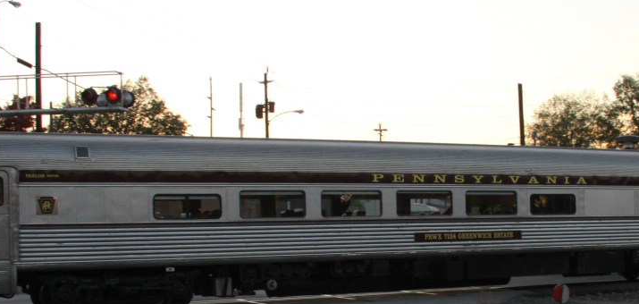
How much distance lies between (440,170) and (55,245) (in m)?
7.50

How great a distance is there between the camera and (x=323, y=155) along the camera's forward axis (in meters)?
16.5

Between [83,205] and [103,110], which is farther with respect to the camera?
[103,110]

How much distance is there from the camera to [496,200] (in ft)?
59.2

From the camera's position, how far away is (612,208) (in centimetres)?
1938

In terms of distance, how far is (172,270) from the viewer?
50.3 ft

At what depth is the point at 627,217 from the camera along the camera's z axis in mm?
19626

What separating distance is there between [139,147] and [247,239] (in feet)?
8.21

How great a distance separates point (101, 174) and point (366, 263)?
17.8 feet

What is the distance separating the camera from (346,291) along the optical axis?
56.7 ft

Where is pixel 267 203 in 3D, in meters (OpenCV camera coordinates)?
(-0.95, 0.94, 15.94)

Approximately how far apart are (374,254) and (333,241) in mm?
919

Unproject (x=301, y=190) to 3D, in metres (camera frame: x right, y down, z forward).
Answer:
(-0.33, 0.71, 16.14)

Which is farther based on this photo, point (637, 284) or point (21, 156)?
point (637, 284)

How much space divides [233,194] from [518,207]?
637 centimetres

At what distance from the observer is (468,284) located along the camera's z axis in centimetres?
1935

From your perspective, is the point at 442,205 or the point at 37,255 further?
the point at 442,205

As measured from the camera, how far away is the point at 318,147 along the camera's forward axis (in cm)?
1663

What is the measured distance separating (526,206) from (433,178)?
2.42 metres

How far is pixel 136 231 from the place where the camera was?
48.9ft

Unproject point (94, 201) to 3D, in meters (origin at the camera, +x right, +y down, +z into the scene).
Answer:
(-3.76, 0.83, 14.68)
